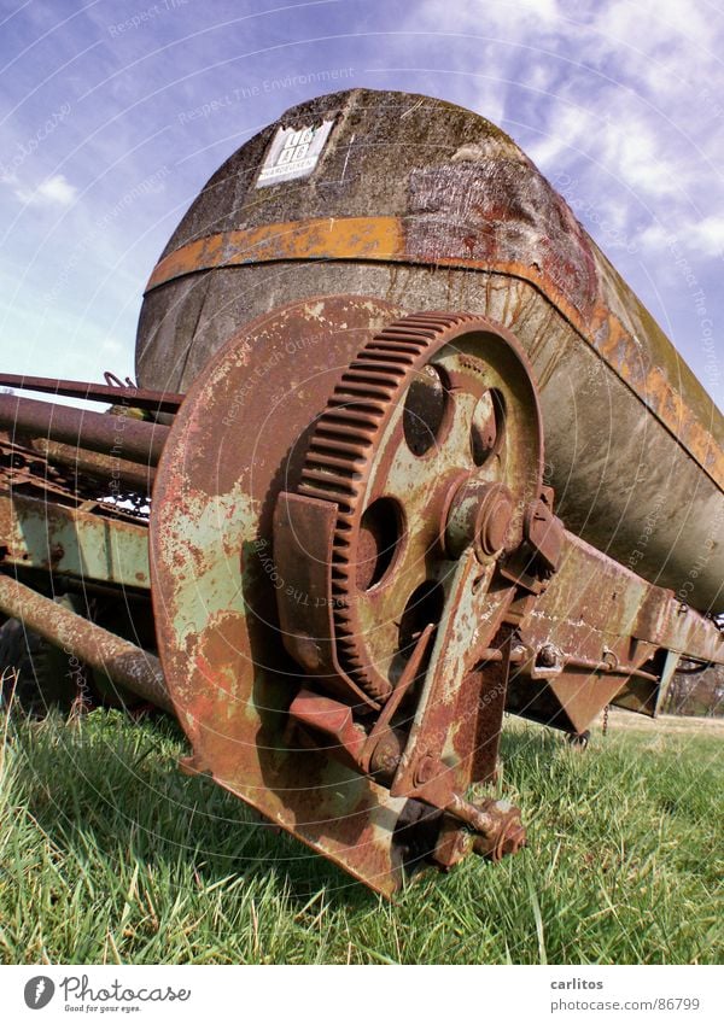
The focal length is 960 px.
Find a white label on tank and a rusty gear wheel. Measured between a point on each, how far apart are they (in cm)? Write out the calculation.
White label on tank: pixel (293, 153), depth ~ 204.5 cm
Rusty gear wheel: pixel (418, 472), depth ~ 123.1 cm
Difference across the image ~ 74.3 cm
Depth difference = 204.5 - 123.1 = 81.4 cm
Distance = sqrt(difference across the image**2 + depth difference**2) = sqrt(74.3**2 + 81.4**2) = 110.2 cm
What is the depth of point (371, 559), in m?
1.243
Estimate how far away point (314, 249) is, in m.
1.860
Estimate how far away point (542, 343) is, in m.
1.837
